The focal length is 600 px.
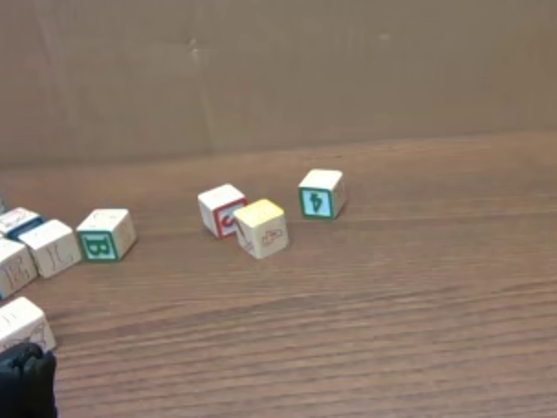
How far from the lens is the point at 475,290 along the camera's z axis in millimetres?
391

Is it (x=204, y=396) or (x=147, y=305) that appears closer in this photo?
(x=204, y=396)

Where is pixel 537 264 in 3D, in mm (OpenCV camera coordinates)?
(183, 40, 403)

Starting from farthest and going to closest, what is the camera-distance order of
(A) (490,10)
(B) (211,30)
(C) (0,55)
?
(C) (0,55) → (B) (211,30) → (A) (490,10)

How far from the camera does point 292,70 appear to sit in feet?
1.969

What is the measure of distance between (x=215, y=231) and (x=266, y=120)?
17.7 centimetres

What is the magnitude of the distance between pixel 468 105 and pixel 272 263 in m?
0.282

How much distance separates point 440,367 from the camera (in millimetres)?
339

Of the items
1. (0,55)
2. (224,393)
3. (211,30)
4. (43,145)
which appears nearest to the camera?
(224,393)

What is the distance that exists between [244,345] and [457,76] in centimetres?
35.5

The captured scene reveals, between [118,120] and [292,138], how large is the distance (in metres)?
0.184

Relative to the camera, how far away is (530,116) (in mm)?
591

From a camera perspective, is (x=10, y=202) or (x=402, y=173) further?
(x=10, y=202)

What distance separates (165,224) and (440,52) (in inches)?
12.17

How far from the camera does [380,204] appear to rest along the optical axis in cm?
51.0

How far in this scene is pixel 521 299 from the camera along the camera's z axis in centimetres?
37.4

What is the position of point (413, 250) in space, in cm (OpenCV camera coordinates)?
(10.2, 3.1, 44.4)

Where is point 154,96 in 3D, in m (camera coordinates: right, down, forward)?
(-0.126, -0.118, 0.635)

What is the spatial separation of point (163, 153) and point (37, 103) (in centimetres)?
13.7

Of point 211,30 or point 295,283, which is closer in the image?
point 295,283

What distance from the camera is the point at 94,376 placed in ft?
1.265

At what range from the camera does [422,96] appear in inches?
23.44

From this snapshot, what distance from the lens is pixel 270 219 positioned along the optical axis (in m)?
0.457
